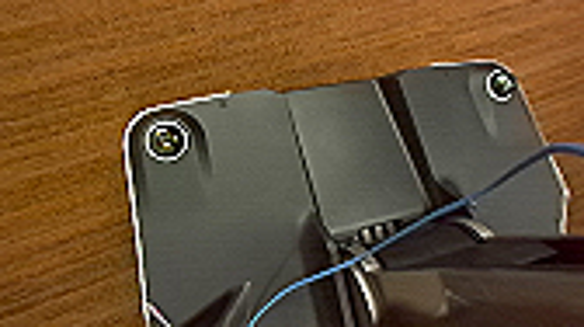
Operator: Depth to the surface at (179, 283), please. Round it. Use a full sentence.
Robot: From the lens, the surface at (179, 283) is about 38 centimetres away.
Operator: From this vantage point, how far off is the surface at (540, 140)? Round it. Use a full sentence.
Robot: The distance from the camera to the surface at (540, 140) is 54 centimetres.
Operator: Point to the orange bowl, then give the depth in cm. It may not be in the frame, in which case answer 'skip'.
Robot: skip
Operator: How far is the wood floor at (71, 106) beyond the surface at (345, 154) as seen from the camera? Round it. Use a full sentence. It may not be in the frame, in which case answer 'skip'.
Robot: Compared with the surface at (345, 154), the wood floor at (71, 106) is farther from the lens by 16 centimetres.
